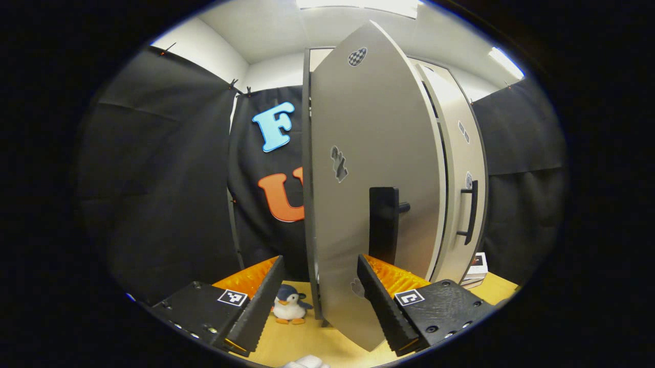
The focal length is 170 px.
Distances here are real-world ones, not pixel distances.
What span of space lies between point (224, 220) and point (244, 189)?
242 millimetres

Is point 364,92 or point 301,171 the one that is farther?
point 301,171

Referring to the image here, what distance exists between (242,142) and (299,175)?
43.2 centimetres

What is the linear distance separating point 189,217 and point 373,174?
2.720 feet

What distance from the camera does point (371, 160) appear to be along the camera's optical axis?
0.215 meters

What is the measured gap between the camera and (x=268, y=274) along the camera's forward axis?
0.325ft

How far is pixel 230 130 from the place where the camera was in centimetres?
85.3

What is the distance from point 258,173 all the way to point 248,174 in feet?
0.221

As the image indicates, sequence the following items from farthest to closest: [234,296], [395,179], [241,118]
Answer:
[241,118] → [395,179] → [234,296]

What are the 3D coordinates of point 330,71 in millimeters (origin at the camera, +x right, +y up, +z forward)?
(6, 284, 272)

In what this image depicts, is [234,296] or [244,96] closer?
[234,296]

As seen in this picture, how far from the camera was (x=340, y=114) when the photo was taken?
0.860 ft

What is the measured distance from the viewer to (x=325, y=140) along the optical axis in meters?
0.300

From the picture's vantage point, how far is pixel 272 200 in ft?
2.922

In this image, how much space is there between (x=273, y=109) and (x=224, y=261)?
43.30 inches

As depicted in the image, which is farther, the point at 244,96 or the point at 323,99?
the point at 244,96

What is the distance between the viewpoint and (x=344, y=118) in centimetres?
25.4

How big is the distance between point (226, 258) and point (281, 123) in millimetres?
983

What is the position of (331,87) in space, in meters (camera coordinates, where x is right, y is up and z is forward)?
(0.008, 0.227, 0.275)

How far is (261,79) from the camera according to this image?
3.109 ft

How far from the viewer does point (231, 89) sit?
0.755 metres

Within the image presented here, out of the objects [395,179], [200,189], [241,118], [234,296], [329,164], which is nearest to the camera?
[234,296]

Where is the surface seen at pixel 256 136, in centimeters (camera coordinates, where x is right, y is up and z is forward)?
(-44.2, 34.6, 89.3)
